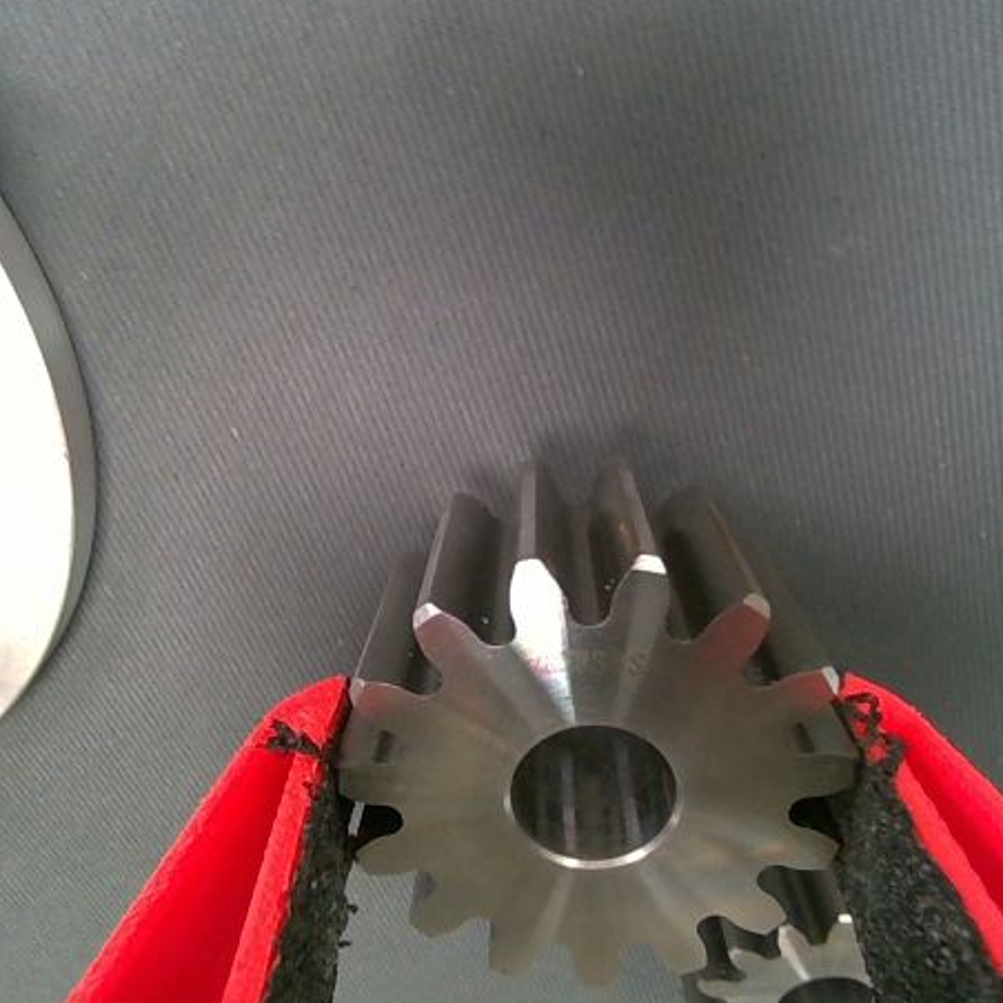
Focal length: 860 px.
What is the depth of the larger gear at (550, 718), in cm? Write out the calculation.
Actual span ≈ 4.5 cm
Edges: (351, 692), (848, 757)
Span in the image = √((848 − 351)² + (757 − 692)²) = 501 px
Distance = focal length × actual span ÷ span in the image = 860 × 4.5 ÷ 501 = 7.7 cm
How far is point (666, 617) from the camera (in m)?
0.073
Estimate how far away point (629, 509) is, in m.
0.084
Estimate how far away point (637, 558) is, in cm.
7.3
